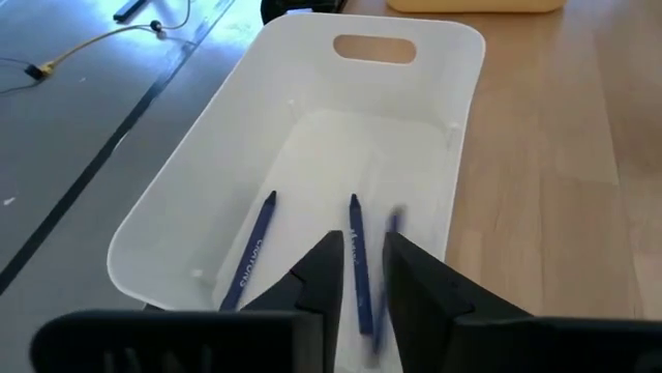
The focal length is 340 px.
Before approaching the narrow white bin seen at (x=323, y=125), the arm must first move 0.8 inches left and 0.4 inches up.
Along the gripper's pointing direction, the narrow white bin lies ahead of the fingertips by 6.9 inches.
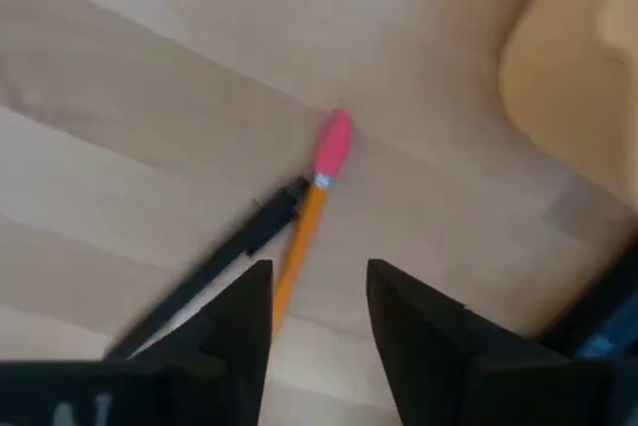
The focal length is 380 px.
Before approaching the thin orange wooden pencil, the arm must first move 0.2 inches right and 1.2 inches up.
Along the gripper's pointing direction, the thin orange wooden pencil lies ahead of the fingertips by 2.2 inches.
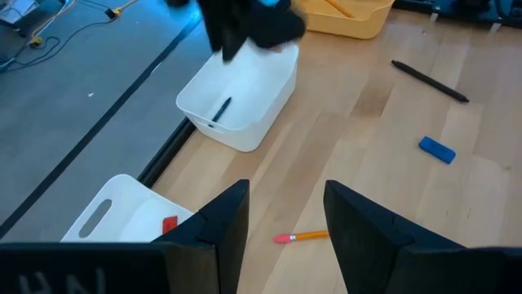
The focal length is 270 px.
Before approaching the wider white bin seen at (x=254, y=80), the arm must first move 1.1 inches left and 0.2 inches up.
Along the gripper's pointing direction, the small red eraser seen at (x=169, y=220) lies ahead of the fingertips by 9.6 inches.
